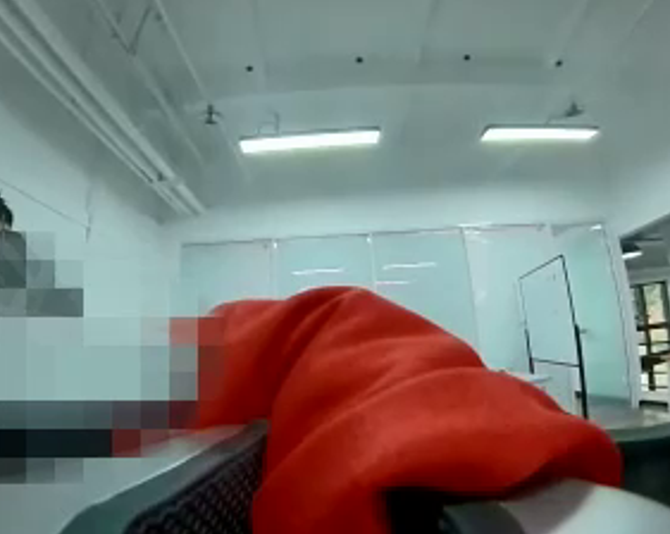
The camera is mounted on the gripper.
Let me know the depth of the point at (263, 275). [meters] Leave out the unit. 3.90
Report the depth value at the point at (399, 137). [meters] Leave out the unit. 4.12
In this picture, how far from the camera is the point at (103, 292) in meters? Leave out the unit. 2.66
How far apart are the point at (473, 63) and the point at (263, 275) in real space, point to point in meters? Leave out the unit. 3.16
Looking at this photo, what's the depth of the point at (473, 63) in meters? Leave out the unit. 3.27
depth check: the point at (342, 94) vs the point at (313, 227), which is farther point at (313, 227)
